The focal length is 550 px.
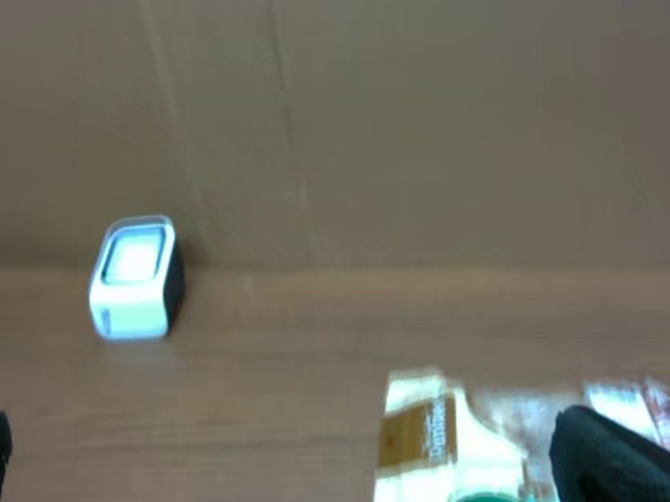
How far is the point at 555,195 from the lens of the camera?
609mm

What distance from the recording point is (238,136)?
0.637m

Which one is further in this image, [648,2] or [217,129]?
[217,129]

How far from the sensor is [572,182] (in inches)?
23.54

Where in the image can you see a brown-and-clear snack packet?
(429, 435)

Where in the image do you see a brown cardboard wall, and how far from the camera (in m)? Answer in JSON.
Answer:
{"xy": [295, 82], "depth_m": 0.591}

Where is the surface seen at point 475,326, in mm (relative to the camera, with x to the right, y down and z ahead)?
(142, 76, 578)

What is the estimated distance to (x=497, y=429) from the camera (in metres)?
0.424

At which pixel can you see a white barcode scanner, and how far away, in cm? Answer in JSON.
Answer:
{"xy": [134, 277], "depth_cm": 61.3}

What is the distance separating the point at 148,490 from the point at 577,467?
0.441m

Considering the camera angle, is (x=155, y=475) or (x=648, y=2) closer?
(x=155, y=475)

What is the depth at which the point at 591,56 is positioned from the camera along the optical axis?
52.9cm

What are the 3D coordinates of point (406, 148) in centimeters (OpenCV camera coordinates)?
(7.7, -11.3, 60.9)

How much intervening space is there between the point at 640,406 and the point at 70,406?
0.514 m

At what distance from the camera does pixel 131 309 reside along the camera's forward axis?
602mm

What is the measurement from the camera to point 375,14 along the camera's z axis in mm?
540

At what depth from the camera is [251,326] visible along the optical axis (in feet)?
2.045

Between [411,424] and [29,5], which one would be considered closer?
[411,424]

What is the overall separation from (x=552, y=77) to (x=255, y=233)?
0.382m

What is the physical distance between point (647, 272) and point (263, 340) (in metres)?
0.420
